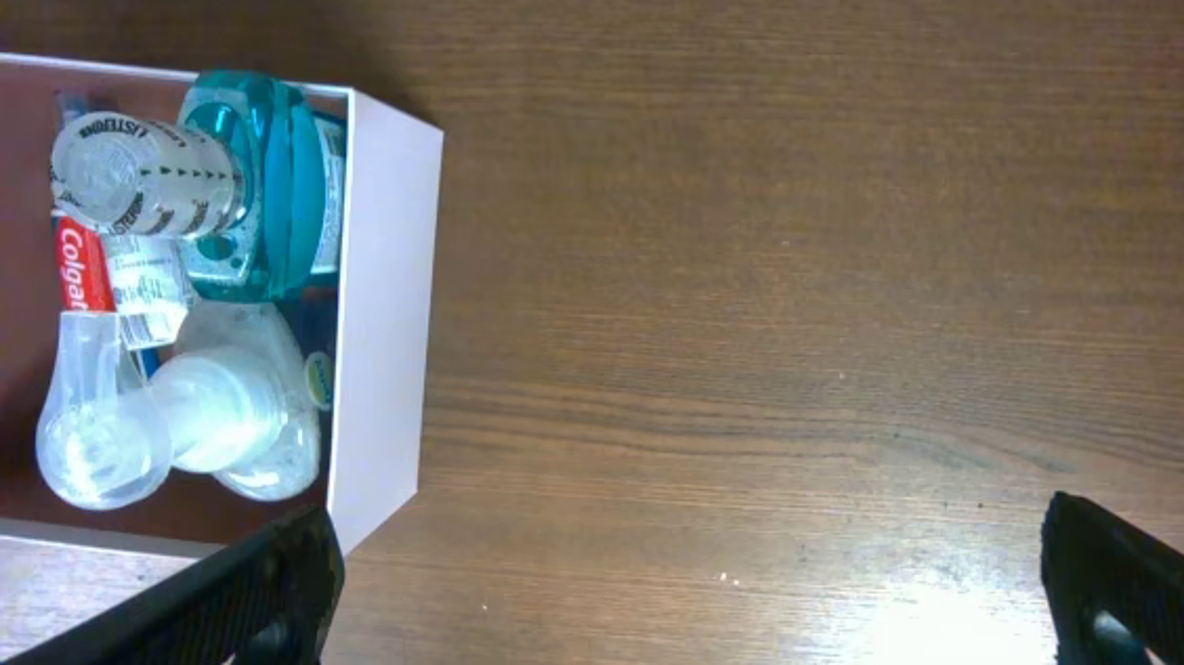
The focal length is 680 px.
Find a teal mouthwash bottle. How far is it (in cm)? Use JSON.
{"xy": [225, 181], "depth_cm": 20.5}
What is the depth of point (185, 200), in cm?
19.0
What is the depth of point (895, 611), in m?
0.35
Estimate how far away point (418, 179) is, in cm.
32.4
